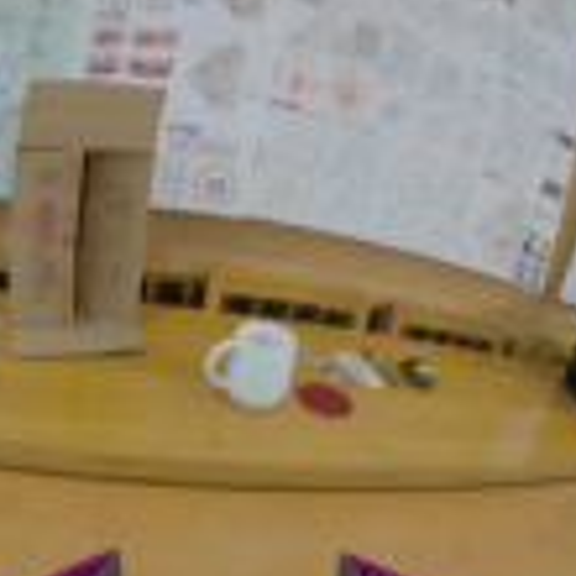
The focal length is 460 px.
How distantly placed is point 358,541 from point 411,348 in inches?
22.60

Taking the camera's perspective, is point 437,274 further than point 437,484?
Yes

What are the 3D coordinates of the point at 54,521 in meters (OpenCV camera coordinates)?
(-0.247, 0.240, 0.395)

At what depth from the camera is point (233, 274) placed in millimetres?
919

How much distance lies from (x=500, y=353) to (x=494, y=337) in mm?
51

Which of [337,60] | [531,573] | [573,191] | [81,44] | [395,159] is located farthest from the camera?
[573,191]

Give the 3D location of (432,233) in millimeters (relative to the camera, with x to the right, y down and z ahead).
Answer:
(327, -135, 1007)

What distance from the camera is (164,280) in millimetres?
933

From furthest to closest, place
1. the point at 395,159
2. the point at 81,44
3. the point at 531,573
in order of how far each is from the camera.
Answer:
the point at 395,159, the point at 81,44, the point at 531,573

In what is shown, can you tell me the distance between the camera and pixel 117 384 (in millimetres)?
591

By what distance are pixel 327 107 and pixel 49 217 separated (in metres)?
0.554

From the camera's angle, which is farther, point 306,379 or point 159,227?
point 159,227

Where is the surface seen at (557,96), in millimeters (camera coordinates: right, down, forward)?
(707, -539, 948)

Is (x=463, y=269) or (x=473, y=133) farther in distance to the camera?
(x=463, y=269)

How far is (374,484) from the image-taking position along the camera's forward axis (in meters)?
0.574

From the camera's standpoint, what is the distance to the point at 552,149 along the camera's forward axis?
99.6cm

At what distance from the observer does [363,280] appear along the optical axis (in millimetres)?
1030

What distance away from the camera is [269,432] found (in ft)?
1.900

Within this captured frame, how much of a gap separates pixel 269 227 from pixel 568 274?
2.841ft

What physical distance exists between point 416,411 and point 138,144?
615 mm

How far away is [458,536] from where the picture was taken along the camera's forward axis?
53.1 cm

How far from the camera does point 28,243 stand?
0.623 meters

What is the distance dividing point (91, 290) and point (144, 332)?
117mm
